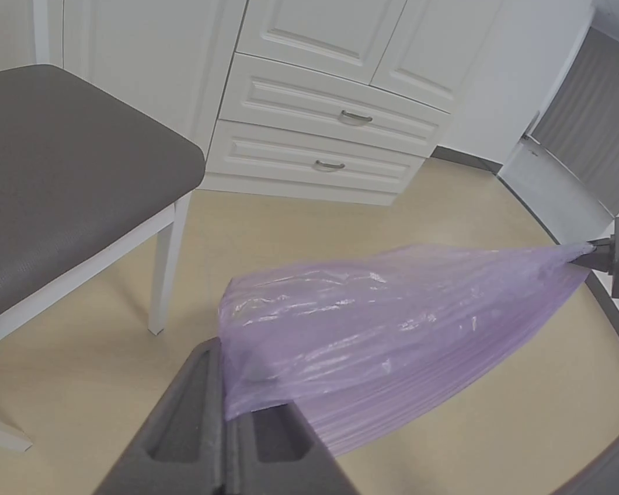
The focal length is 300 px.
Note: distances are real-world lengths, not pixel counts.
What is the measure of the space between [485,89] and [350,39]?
150.4 cm

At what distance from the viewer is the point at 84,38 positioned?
1.393ft

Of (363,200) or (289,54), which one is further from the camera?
(363,200)

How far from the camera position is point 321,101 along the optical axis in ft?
2.547

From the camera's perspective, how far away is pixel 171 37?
20.00 inches

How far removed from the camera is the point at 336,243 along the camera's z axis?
0.997m

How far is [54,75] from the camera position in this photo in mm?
279

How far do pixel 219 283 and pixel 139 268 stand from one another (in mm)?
194

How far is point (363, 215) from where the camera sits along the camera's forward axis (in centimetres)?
117.5

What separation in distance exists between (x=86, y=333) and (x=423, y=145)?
1150 millimetres

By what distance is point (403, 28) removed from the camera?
0.690 metres

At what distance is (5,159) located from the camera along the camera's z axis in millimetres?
171

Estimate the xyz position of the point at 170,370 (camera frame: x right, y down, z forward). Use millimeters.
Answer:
(-255, 251, 536)

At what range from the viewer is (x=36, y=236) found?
6.05 inches

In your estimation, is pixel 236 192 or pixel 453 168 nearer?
pixel 236 192

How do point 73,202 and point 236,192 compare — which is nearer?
point 73,202

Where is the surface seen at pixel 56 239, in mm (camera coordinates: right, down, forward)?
(-173, 1, 163)

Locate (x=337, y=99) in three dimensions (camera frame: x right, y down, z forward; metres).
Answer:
(0.094, -0.403, 0.791)

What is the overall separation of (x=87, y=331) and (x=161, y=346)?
154mm

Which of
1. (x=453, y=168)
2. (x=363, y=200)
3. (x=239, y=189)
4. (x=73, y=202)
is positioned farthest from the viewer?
(x=453, y=168)

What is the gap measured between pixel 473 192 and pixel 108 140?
6.798 feet

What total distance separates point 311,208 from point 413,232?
458 millimetres

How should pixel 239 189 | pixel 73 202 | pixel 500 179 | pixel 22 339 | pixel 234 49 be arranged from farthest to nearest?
pixel 500 179
pixel 239 189
pixel 234 49
pixel 22 339
pixel 73 202
